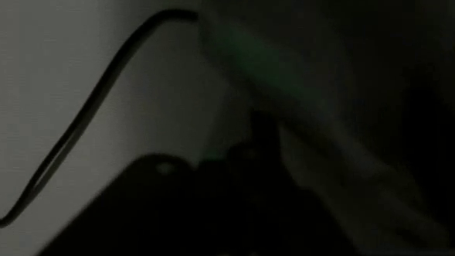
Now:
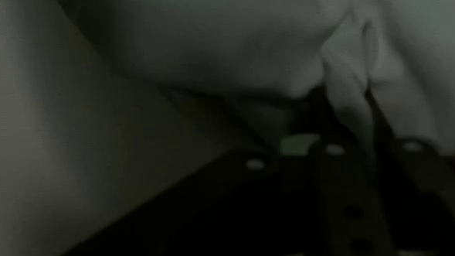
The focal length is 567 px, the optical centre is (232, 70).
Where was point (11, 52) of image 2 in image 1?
hidden
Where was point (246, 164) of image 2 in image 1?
on the gripper
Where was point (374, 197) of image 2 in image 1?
on the gripper
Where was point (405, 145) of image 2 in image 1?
on the gripper
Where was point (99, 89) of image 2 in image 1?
out of view
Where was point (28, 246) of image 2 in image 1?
out of view
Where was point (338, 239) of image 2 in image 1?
on the gripper
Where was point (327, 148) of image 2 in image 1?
on the gripper
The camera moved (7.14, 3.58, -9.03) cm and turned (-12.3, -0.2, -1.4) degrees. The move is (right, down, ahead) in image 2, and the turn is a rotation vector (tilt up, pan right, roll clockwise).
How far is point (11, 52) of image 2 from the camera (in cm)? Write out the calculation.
Same point in image 1: hidden, so can't triangulate
Depth ≈ 40.8 cm
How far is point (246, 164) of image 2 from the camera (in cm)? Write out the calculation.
Same point in image 1: it moves with the camera, so can't triangulate
Depth ≈ 11.9 cm
